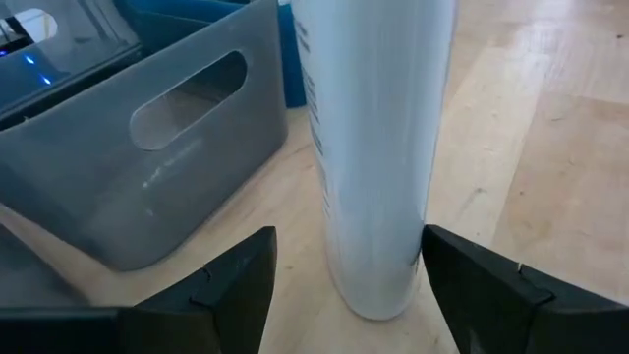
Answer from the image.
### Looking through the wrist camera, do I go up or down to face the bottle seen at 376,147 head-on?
Up

